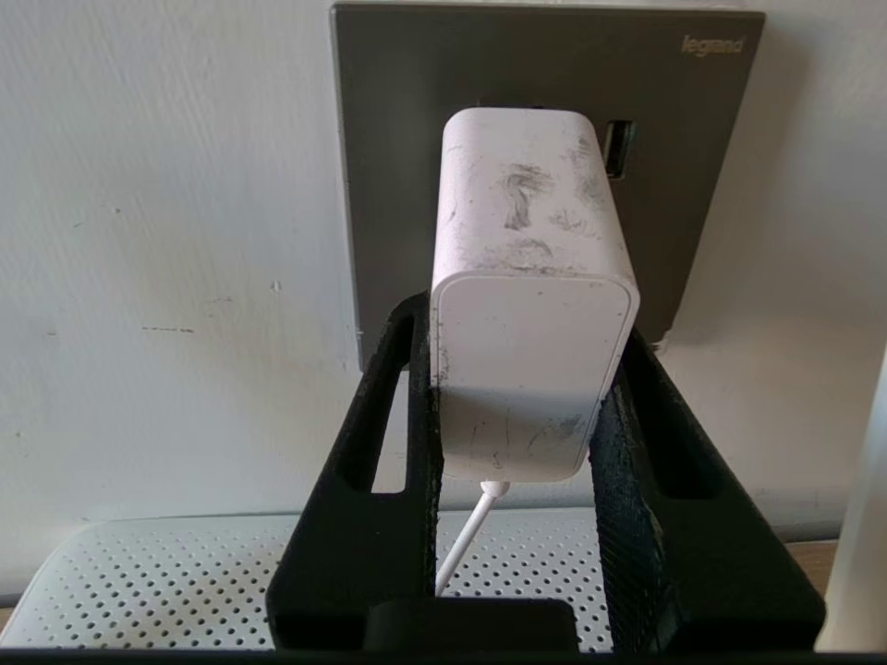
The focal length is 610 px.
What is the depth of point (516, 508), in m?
0.214
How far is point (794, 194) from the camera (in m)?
0.156
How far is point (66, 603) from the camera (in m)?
0.183
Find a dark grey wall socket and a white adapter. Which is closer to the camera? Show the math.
Dark grey wall socket: at (645, 67), depth ≈ 12.5 cm
White adapter: at (534, 294), depth ≈ 9.0 cm
Compare the depths: 9.0 < 12.5
Closer to the camera: white adapter
